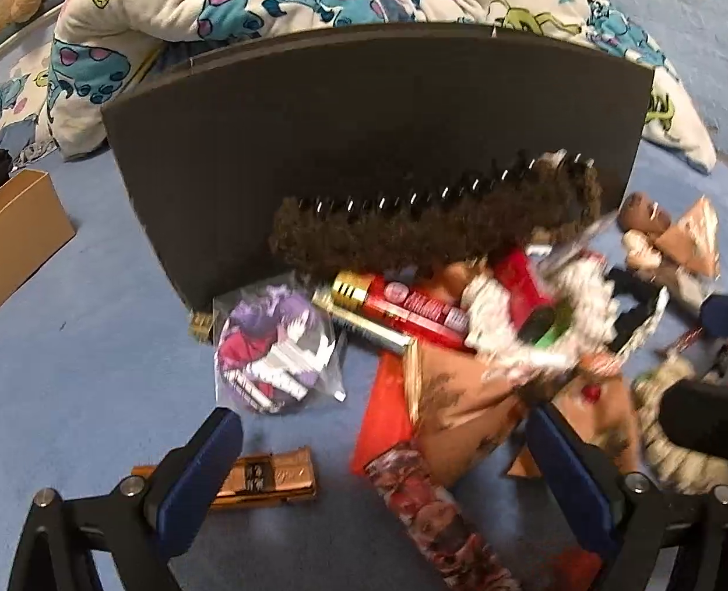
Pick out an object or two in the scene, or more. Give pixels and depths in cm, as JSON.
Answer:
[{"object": "patterned packet", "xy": [446, 527], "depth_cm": 9.4}]

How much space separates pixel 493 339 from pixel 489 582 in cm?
8.5

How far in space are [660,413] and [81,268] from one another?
0.370 m

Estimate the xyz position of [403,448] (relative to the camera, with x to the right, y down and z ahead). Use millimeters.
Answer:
(13, 51, 112)

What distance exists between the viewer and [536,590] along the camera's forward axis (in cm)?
8.2

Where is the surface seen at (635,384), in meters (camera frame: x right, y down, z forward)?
(0.124, 0.040, 0.126)

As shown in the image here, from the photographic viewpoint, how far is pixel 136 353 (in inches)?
6.73

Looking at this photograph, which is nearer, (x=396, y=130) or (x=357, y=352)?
(x=396, y=130)

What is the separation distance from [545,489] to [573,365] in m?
0.049

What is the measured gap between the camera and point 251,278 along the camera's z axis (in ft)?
0.574

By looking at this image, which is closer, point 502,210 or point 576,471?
point 576,471

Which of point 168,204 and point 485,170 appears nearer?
point 168,204

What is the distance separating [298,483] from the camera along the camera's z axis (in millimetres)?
111

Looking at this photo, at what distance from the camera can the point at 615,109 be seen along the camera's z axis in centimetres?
15.4

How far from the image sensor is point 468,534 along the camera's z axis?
0.304ft

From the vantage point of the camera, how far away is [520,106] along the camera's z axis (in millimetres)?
144

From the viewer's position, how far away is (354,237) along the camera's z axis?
13.5 centimetres

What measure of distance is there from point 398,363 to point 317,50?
13.2cm
